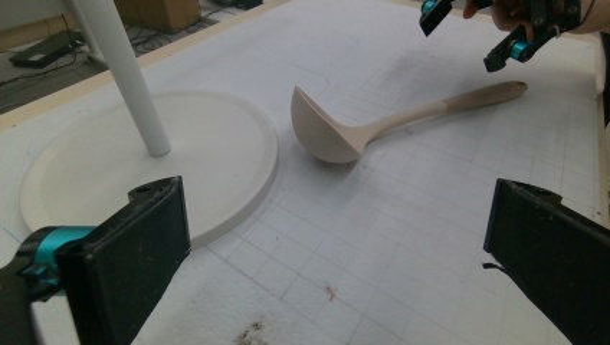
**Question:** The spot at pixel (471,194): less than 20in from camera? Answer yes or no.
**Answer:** yes

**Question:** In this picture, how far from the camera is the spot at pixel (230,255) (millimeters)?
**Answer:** 210

